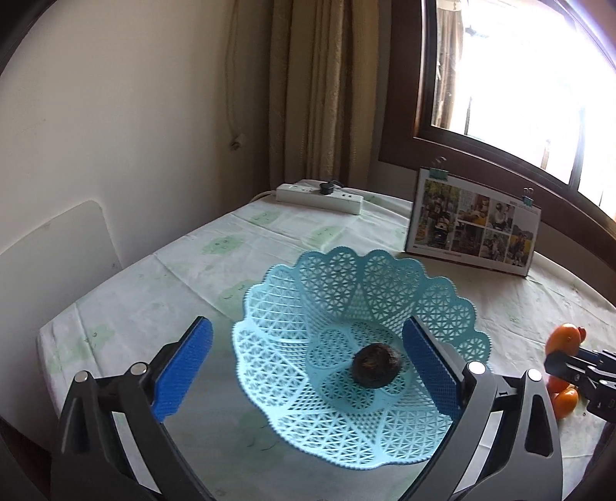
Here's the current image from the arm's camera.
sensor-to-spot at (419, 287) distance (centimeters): 23.3
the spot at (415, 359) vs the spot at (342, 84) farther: spot at (342, 84)
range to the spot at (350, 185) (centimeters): 78.4
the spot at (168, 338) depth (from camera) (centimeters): 20.1
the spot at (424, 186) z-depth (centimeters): 33.2
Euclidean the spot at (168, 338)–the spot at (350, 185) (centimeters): 72.8
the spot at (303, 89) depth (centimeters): 64.3
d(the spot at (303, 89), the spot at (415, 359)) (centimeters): 80.5
